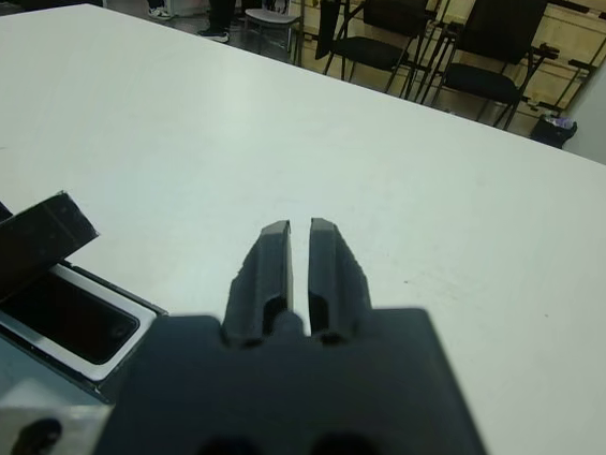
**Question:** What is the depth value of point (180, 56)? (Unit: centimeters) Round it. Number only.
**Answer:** 54

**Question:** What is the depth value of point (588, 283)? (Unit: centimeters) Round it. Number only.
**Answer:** 27

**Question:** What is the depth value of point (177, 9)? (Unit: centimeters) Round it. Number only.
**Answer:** 319

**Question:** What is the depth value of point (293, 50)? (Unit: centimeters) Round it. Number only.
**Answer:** 235

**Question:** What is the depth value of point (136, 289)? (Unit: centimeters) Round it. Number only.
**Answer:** 20

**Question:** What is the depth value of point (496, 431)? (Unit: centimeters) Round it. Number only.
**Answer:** 17

